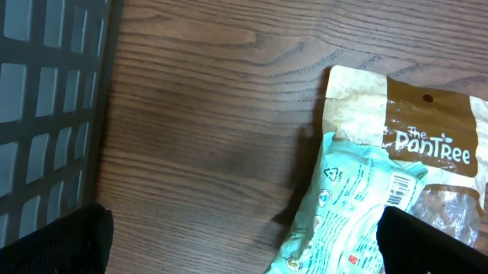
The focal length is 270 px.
how far till the fingertips are even with the PanTree pouch @ [437, 127] -> 4 in
In which direction and by how much should the end effector translate sideways to align with the PanTree pouch @ [437, 127]? -> 6 in right
gripper pushed 2 in where it points... still short of the teal packet? True or false? -> true
Lateral offset direction of the teal packet relative to the TCP: left or right? -> right
